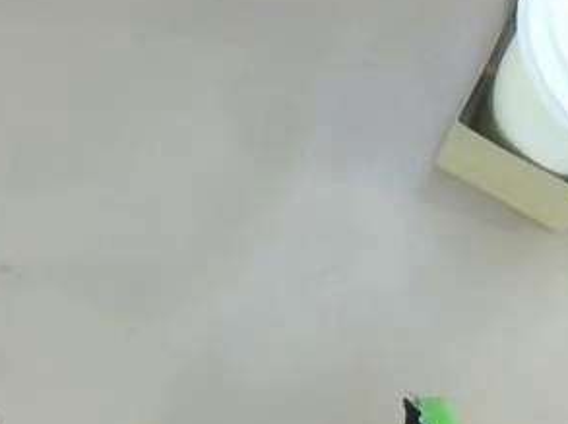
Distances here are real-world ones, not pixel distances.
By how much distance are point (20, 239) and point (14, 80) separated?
105 millimetres

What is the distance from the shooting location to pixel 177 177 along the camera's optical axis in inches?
16.09

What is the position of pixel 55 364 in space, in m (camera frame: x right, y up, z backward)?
(-0.136, -0.092, -0.399)

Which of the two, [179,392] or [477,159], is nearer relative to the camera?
[477,159]

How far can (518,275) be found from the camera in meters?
0.386

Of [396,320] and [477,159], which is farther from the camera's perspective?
[396,320]

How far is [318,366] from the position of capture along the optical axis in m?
0.387

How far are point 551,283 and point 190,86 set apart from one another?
0.241 m

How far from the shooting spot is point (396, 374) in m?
0.383

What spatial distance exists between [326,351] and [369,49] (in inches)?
6.99

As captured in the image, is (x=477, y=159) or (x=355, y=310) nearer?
(x=477, y=159)

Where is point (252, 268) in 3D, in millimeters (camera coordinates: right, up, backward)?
(-17, -32, -398)

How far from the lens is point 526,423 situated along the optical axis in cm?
37.4

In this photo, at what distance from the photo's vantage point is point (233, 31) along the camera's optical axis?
1.373 ft

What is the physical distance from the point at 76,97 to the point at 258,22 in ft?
0.401

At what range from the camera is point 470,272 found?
38.8 cm

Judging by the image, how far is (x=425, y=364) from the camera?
383 mm

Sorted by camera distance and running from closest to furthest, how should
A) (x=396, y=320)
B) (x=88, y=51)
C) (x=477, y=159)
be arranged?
(x=477, y=159), (x=396, y=320), (x=88, y=51)

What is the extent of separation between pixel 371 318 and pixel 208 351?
0.094m

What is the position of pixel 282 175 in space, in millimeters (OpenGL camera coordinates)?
(-1, 21, -404)

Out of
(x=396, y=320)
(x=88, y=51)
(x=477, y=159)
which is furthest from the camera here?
(x=88, y=51)

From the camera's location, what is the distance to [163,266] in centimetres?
40.2

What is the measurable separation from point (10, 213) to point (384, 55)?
0.249 m
